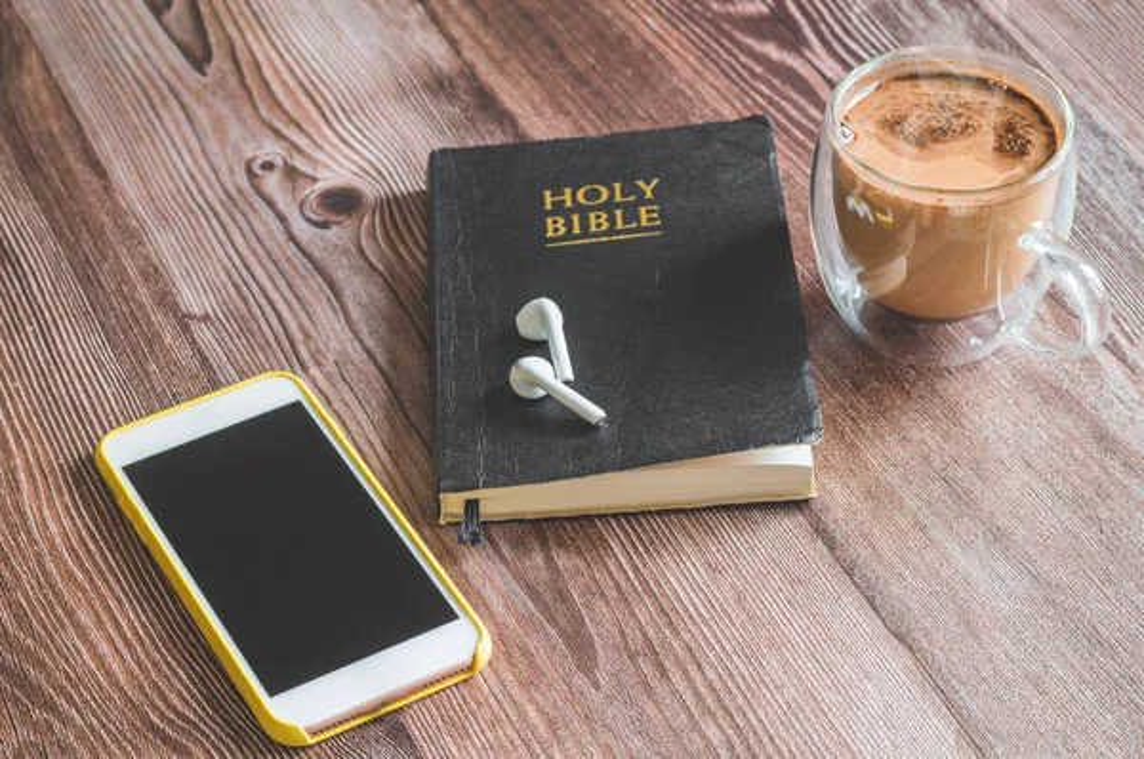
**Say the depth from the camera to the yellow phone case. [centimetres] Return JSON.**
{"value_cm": 69.4}

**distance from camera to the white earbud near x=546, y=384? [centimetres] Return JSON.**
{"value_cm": 73.1}

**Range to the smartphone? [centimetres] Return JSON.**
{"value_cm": 71.4}

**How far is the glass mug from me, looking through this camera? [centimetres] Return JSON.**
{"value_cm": 71.4}

